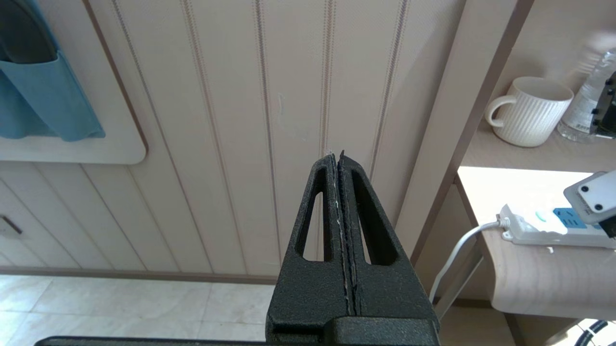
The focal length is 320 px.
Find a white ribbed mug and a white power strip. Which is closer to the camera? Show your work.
White ribbed mug: at (535, 101), depth: about 47.0 cm
White power strip: at (537, 228), depth: about 37.2 cm
Depths: 37.2 < 47.0
Closer to the camera: white power strip
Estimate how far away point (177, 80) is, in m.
0.576
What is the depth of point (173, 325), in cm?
91.4
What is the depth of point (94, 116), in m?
0.615
